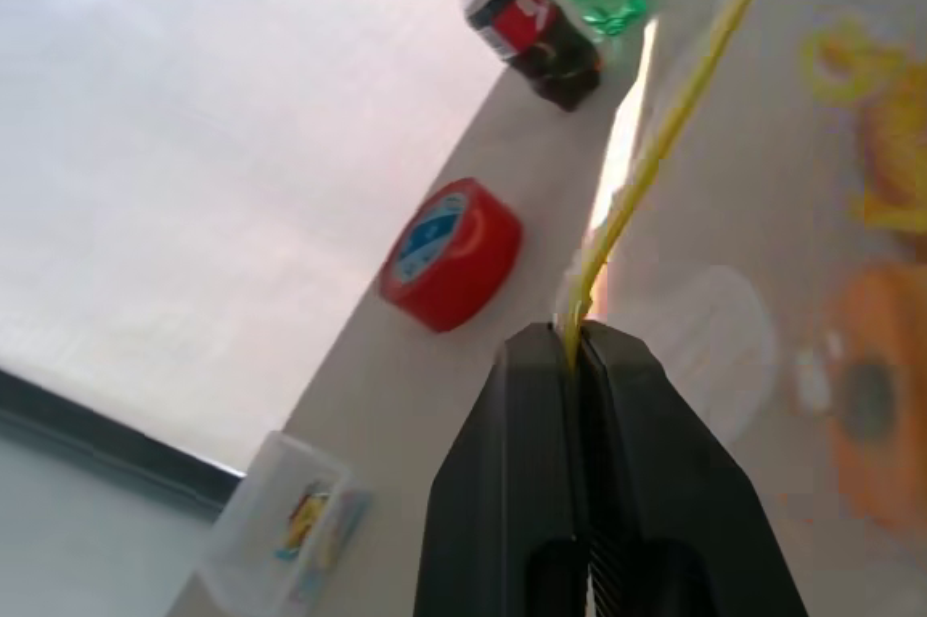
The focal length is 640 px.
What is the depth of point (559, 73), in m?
0.507
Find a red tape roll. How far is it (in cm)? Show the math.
Location: (449, 262)
Endpoints: (409, 313), (495, 199)
Span in the image = sqrt((495 - 409)^2 + (313 - 199)^2) = 143 px
Real span ≈ 10.3 cm
Distance from the camera = focal length * real span / span in the image = 640 * 10.3 / 143 = 46.1 cm
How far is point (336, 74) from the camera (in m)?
0.812
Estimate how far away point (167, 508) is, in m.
0.759
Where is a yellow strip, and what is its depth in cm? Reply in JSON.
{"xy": [566, 323], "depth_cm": 9.3}
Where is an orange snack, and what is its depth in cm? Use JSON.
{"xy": [924, 424], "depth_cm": 19.0}
